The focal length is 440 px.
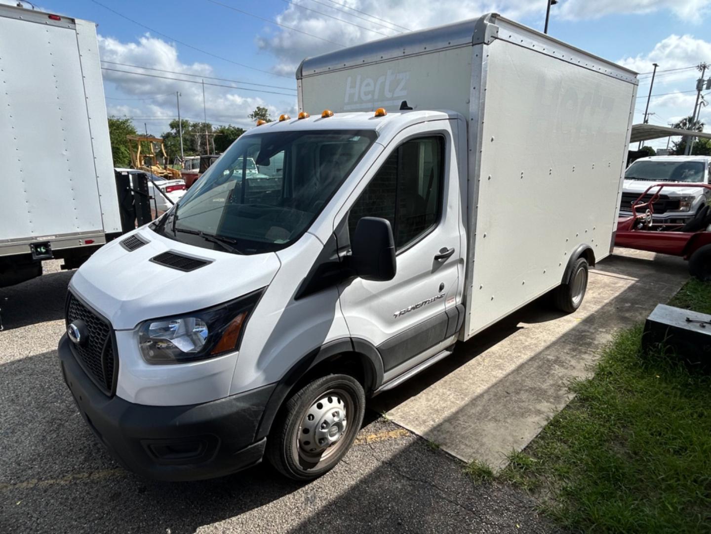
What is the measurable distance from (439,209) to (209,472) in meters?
2.22

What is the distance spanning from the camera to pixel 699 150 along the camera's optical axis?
49.9 metres

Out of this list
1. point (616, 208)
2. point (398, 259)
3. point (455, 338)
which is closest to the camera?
point (398, 259)

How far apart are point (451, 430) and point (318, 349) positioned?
1439 millimetres

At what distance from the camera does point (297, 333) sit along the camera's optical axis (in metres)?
2.39

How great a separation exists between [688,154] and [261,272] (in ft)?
139

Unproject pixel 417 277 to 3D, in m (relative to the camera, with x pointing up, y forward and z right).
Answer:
(-0.07, 3.09, 0.44)

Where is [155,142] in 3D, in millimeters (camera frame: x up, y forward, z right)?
(16350, 57812, -26297)

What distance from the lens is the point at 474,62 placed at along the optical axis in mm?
3170

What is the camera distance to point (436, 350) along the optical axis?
3.51 m

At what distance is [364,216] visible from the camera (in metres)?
2.67

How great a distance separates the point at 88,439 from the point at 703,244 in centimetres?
859

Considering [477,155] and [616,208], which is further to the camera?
[616,208]

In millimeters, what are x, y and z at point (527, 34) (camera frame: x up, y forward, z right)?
(1916, 3629, 1422)

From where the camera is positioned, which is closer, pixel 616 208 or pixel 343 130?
pixel 343 130

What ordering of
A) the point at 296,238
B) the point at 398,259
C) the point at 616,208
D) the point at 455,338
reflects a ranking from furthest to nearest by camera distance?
1. the point at 616,208
2. the point at 455,338
3. the point at 398,259
4. the point at 296,238

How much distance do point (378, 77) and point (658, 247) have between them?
623 cm

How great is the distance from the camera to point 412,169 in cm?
302

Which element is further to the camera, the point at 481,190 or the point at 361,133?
the point at 481,190

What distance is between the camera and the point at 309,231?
2479 millimetres

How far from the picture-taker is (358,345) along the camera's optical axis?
2758mm

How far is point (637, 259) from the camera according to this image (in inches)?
338

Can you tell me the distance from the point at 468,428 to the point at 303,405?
4.78ft
